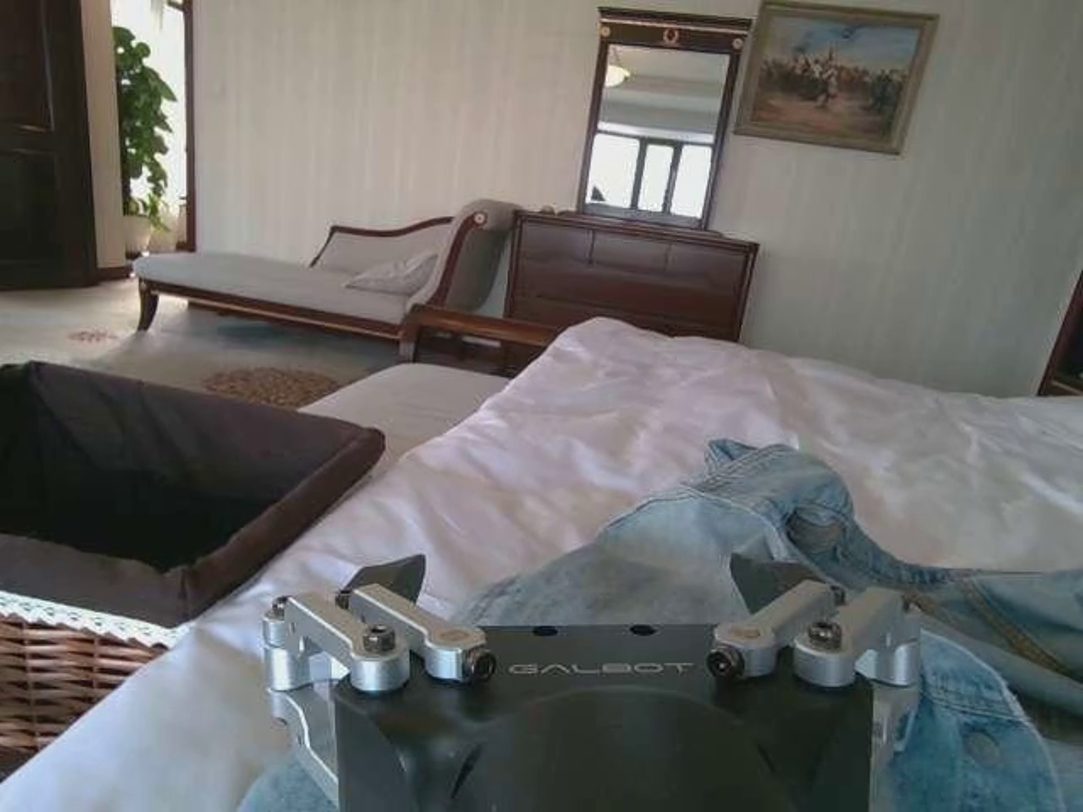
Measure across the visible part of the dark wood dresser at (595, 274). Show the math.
True span: about 113.5 cm
Opposite edges: (511, 263), (747, 294)
Span in the image = sqrt((747 - 511)^2 + (294 - 263)^2) = 238 px
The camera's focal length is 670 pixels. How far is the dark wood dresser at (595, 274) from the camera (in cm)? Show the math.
Distance = focal length * true span / span in the image = 670 * 113.5 / 238 = 319.5 cm
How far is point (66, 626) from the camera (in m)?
0.414
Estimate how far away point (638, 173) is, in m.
3.476
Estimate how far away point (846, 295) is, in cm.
346.6
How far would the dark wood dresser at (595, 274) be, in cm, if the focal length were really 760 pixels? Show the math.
Distance = focal length * true span / span in the image = 760 * 113.5 / 238 = 362.4 cm
